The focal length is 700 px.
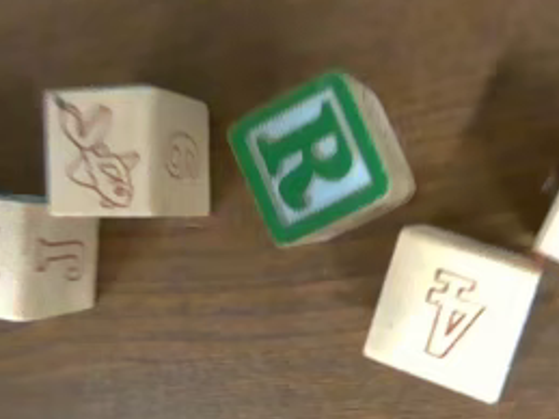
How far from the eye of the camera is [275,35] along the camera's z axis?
19.7 centimetres

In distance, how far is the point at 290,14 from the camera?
0.196 m

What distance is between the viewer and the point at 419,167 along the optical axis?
7.14 inches

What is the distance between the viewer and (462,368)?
14.6 cm

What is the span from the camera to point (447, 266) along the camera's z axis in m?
0.147

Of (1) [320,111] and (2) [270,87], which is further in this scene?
(2) [270,87]

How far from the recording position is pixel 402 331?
151 mm

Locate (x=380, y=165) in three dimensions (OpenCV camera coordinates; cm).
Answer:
(2.3, -1.0, 15.4)

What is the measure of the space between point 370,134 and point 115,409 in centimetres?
12.1

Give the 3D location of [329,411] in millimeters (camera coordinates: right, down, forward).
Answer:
(14, 56, 190)

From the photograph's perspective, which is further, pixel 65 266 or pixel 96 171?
pixel 65 266

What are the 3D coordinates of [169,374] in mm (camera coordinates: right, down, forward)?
(-32, 49, 209)

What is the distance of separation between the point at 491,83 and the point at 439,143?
2.0cm

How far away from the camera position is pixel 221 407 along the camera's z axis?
0.666 feet

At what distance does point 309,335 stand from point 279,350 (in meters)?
0.010

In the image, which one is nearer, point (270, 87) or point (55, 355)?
point (270, 87)

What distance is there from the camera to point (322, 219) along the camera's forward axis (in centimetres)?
15.9

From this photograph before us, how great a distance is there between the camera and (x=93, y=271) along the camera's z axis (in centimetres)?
21.5

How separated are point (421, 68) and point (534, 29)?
0.029m

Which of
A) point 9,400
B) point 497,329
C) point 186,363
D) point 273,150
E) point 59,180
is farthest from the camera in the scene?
point 9,400

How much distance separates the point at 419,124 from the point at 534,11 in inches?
1.54

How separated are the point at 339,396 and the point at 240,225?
0.055 meters

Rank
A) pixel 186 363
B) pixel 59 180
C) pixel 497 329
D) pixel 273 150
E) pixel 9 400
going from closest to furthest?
pixel 497 329 < pixel 273 150 < pixel 59 180 < pixel 186 363 < pixel 9 400
